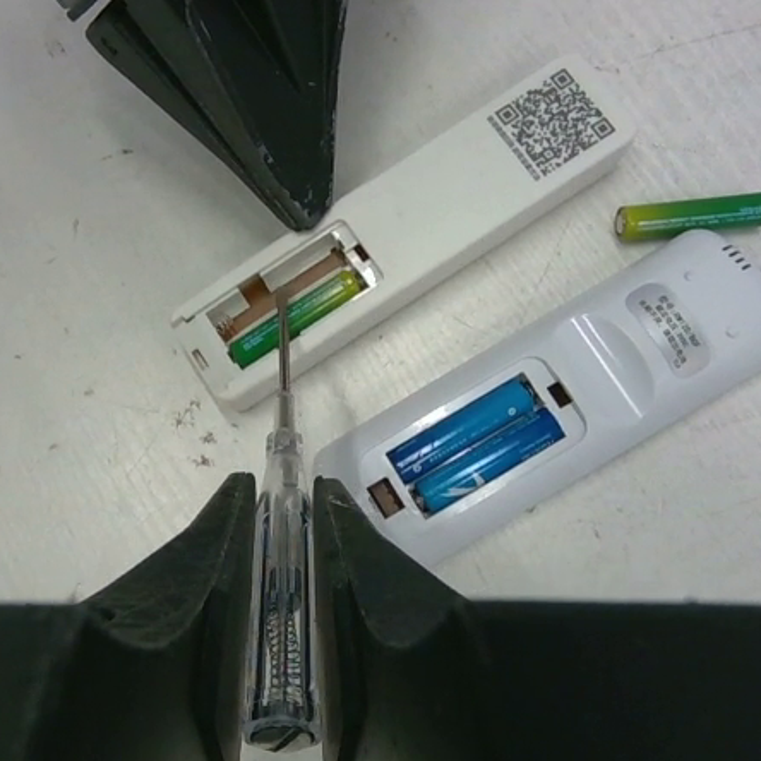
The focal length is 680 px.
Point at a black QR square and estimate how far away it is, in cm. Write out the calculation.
Position in the image: (552, 124)
Edges: (514, 150), (591, 98)
Apparent size = sqrt((591 - 514)^2 + (150 - 98)^2) = 93 px
Real size ≈ 2.8 cm
Depth = focal length * real size / apparent size = 680 * 2.8 / 93 = 20.5 cm
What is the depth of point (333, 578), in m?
0.090
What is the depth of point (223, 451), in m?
0.217
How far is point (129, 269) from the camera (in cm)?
23.1
